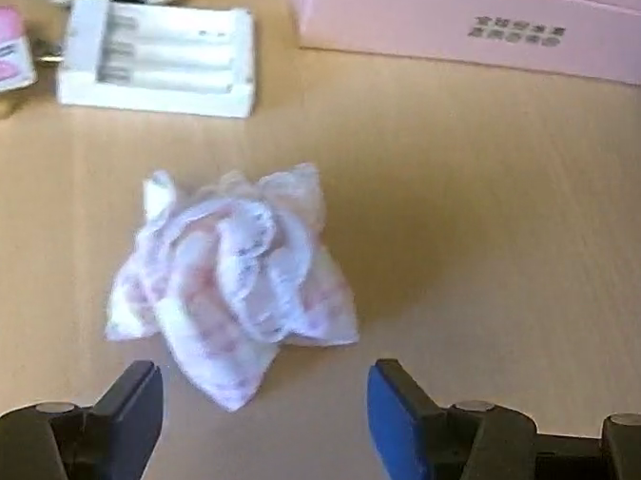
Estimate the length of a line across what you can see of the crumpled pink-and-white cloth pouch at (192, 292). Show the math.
Physical size ≈ 7.2 cm
Edges: (108, 298), (346, 282)
Apparent size = √((346 - 108)² + (298 - 282)²) = 239 px
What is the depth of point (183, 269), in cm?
19.6
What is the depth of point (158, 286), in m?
0.198
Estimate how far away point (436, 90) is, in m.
0.311
